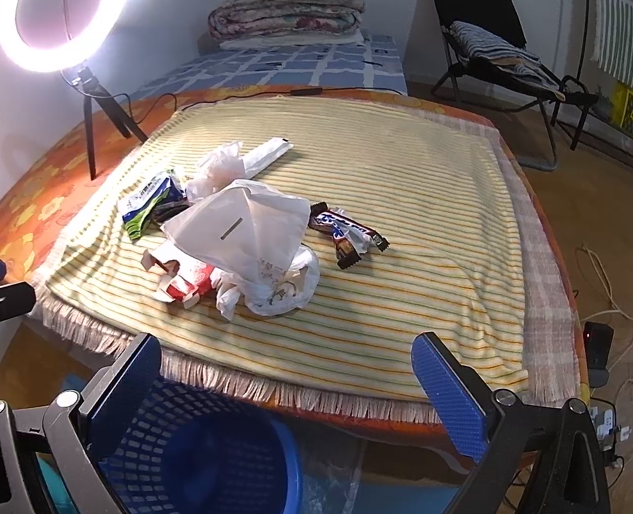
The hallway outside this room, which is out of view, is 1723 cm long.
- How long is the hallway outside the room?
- 1723 cm
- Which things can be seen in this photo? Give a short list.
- Ring light, wrappers, plastic bags, striped cloth, basket, folding chair
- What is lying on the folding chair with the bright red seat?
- The chair is black, not red; a striped cloth lies on it.
- From the camera, how far is the white plastic bag seen at (254, 241)? A rough figure will do.
- Approx. 20 cm
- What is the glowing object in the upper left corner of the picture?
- It is a lit ring light on a tripod stand.
